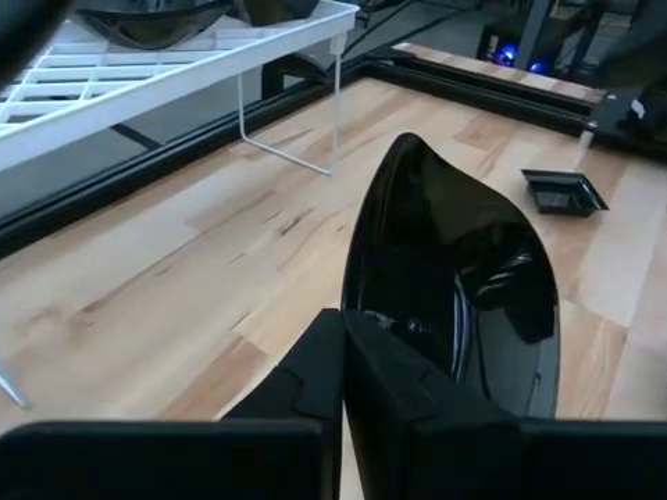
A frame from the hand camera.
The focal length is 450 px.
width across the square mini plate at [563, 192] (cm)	6.1
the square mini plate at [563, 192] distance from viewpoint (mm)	423
